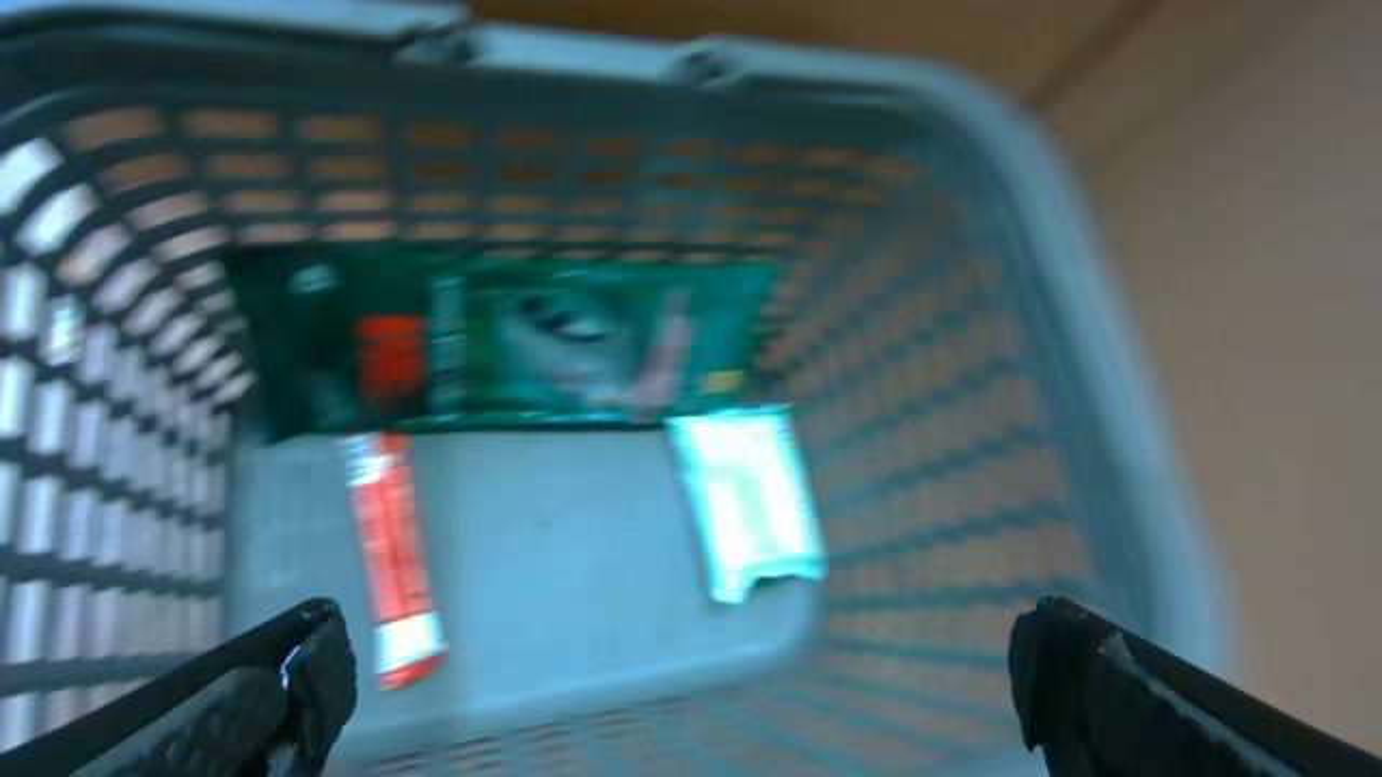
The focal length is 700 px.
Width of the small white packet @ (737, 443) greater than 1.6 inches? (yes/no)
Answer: Yes
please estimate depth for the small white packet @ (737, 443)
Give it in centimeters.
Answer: Relative to the camera, the small white packet @ (737, 443) sits at a depth of 47.7 centimeters.
